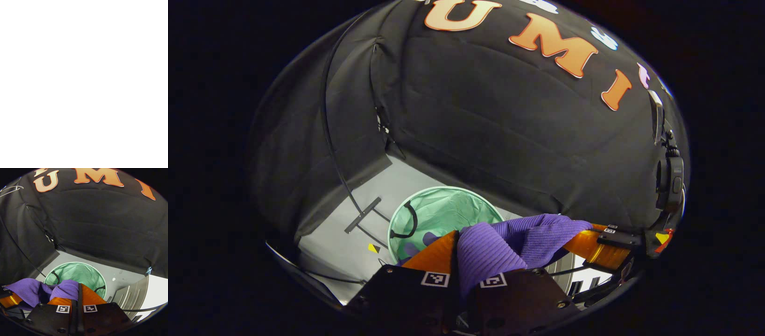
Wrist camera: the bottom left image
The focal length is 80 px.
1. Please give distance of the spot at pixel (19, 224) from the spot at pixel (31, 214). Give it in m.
about 0.208 metres
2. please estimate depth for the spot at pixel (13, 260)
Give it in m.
about 0.608 metres
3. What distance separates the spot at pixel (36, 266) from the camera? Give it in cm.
about 87.4 centimetres
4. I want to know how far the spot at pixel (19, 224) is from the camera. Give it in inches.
about 23.3 inches
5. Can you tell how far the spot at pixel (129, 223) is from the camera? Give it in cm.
about 50.9 centimetres
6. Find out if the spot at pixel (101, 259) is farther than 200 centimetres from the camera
no
